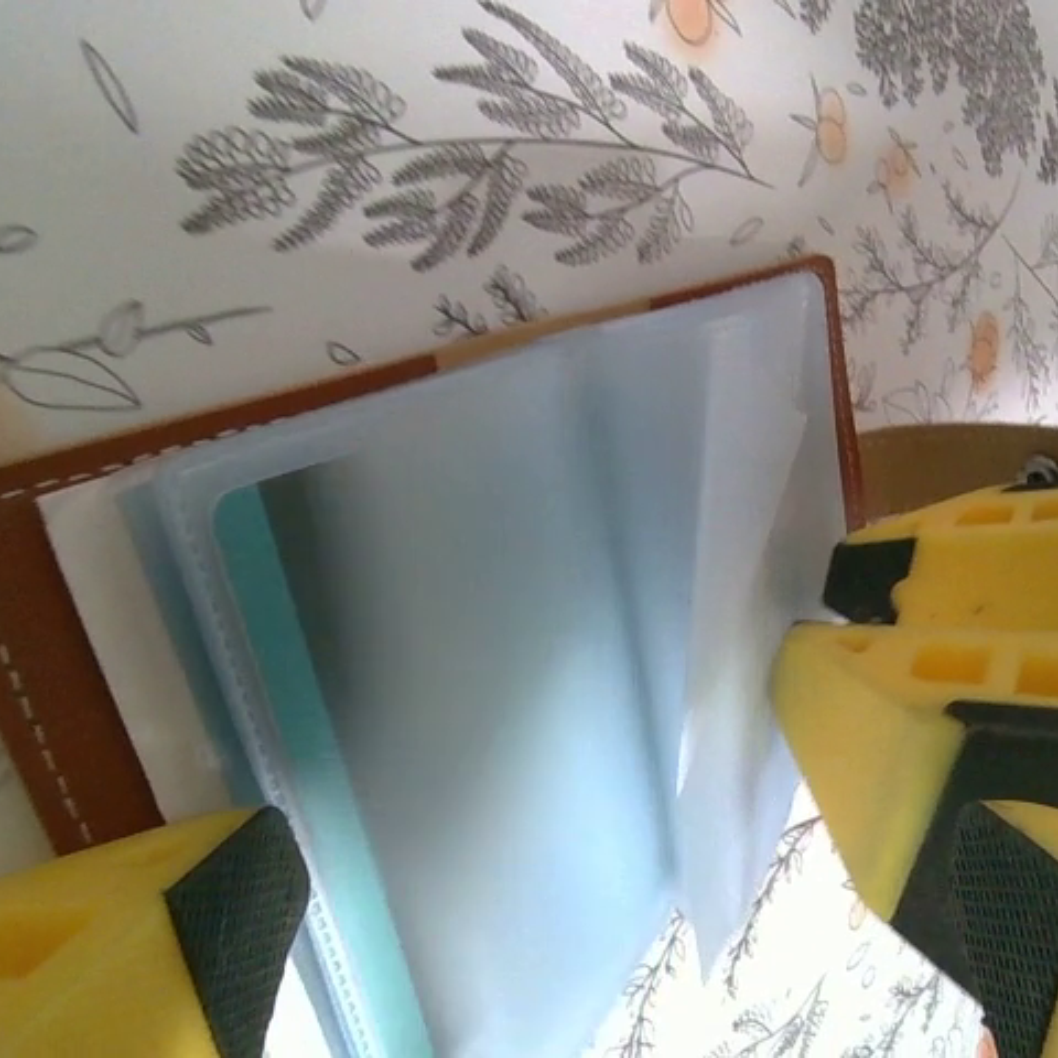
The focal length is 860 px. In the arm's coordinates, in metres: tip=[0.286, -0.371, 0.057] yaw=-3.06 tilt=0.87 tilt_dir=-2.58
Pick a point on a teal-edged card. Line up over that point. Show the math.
Teal-edged card: pixel (292, 728)
Spot straight below the gripper: (433, 764)
Error right in the picture ~ -0.019 m
Error up in the picture ~ 0.010 m
Picture right, in the arm's axes = (cos(yaw), sin(yaw)) = (cos(-3.06), sin(-3.06)) = (-0.997, -0.082)
Picture up, in the arm's axes = (-sin(yaw), cos(yaw)) = (0.082, -0.997)
Move = error right * picture right + error up * picture up = -0.019 * (-0.997, -0.082) + 0.010 * (0.082, -0.997) = (0.020, -0.008) m
New position = tip + move = (0.286, -0.371) + (0.020, -0.008) = (0.306, -0.379) m
Distance to move = sqrt(0.020**2 + (-0.008)**2) = 0.022 m
Lined up before moving (within 0.02 m)? 0.022 >= 0.02, so no
